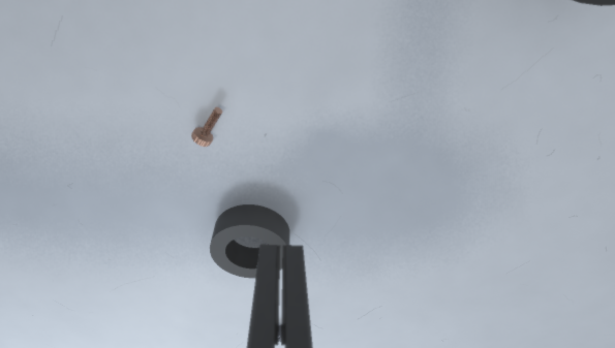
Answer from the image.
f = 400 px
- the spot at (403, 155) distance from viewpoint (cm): 24
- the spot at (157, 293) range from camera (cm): 32
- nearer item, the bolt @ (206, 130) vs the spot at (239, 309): bolt @ (206, 130)
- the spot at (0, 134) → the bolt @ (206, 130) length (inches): 5
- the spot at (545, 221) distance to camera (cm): 27
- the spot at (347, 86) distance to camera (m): 0.21
